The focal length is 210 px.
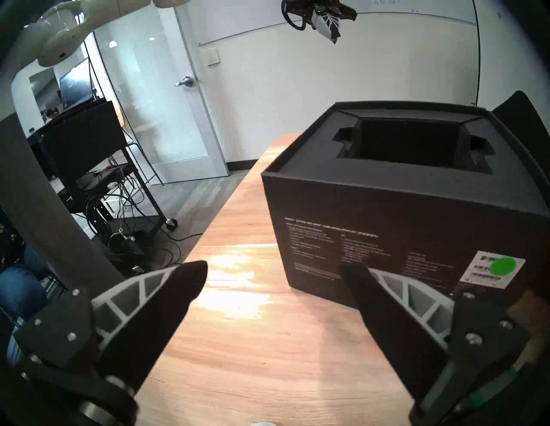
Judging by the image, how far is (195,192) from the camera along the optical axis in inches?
84.04

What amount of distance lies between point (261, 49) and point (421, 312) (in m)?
1.981

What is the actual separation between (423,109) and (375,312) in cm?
28.3

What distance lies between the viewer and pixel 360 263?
0.526 ft

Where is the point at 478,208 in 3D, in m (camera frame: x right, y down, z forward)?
(0.109, 0.001, 0.092)

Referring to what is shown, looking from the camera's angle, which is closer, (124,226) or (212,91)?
(124,226)

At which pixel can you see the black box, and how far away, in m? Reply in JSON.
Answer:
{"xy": [387, 208], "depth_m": 0.121}

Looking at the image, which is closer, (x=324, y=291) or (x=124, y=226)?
(x=324, y=291)

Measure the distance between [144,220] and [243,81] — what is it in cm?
140.6

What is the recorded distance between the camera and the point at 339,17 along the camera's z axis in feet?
1.095

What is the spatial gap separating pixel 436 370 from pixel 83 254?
0.529 meters

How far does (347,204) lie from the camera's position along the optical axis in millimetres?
134

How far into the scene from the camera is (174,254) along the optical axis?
1412 millimetres

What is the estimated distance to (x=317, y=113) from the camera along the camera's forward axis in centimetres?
178.7

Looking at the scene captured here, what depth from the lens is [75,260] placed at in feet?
1.103

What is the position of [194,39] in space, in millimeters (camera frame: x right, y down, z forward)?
(-656, -1421, 1561)

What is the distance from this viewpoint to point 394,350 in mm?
63

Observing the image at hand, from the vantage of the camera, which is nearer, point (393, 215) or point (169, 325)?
point (169, 325)
